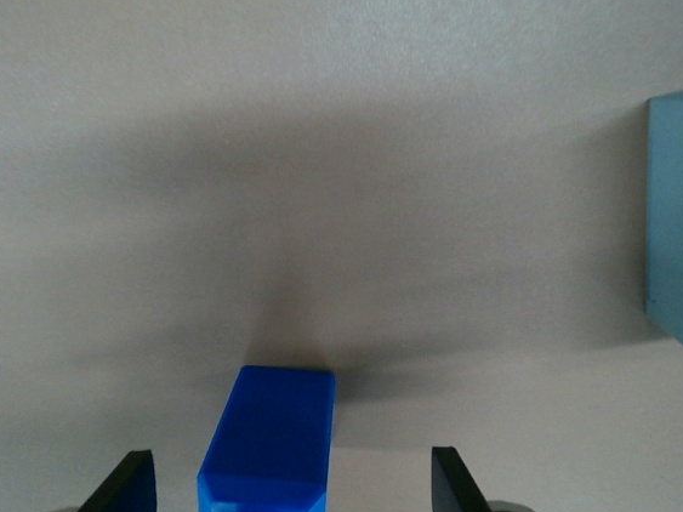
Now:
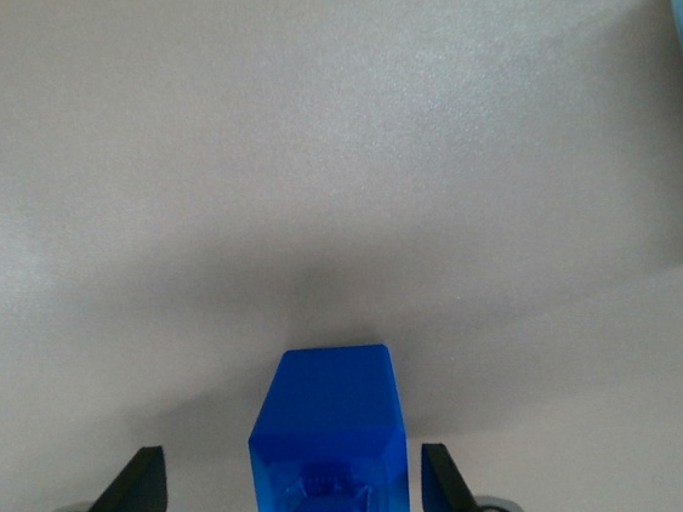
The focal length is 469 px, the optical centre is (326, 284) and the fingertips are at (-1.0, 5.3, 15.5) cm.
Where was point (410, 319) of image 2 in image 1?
[358, 358]
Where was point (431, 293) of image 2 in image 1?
[380, 335]
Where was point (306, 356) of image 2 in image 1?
[262, 374]
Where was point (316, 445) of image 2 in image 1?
[253, 491]
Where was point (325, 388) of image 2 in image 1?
[271, 424]
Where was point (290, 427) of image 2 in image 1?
[235, 469]
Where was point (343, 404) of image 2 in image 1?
[283, 448]
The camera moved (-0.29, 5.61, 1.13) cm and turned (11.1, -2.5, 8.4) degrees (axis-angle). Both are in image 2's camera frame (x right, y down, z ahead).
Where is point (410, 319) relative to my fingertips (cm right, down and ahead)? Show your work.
In image 1: (358, 358)
Lens distortion: small
Without the rotation = (358, 358) rotated by (-11.1, 2.5, -8.4) degrees = (399, 448)
Parallax in y = 448 − 319 = 129 px
Pixels from centre = 448 − 284 = 164 px
Depth = (focal length × move down − pixels from centre × move ahead) / parallax = (469 × 5.61 − 164 × 1.13) / 129 = (2631.09 − 185.32) / 129 = 2445.77 / 129 = 19.0 cm
Right of the camera = (x − centre x) × depth / focal length = (410 − 326) × 19.0 / 469 = 3.4 cm
Down from the camera = (y − centre y) × depth / focal length = (319 − 284) × 19.0 / 469 = 1.4 cm
From the fingertips = (right, down, depth) − fingertips = (3.4, 1.4, 19.0) − (-1.0, 5.3, 15.5) = (4.4, -3.9, 3.5) cm
Would closing now pinch that exact spot? no
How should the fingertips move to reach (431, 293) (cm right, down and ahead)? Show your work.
In image 1: (380, 335)
Lens distortion: small
Without the rotation = (380, 335) rotated by (-11.1, 2.5, -8.4) degrees = (417, 420)
Parallax in y = 420 − 293 = 127 px
Pixels from centre = 420 − 284 = 136 px
Depth = (focal length × move down − pixels from centre × move ahead) / parallax = (469 × 5.61 − 136 × 1.13) / 127 = (2631.09 − 153.68) / 127 = 2477.41 / 127 = 19.5 cm
Right of the camera = (x − centre x) × depth / focal length = (431 − 326) × 19.5 / 469 = 4.4 cm
Down from the camera = (y − centre y) × depth / focal length = (293 − 284) × 19.5 / 469 = 0.4 cm
From the fingertips = (right, down, depth) − fingertips = (4.4, 0.4, 19.5) − (-1.0, 5.3, 15.5) = (5.4, -4.9, 4.0) cm
Would closing now pinch that exact spot? no
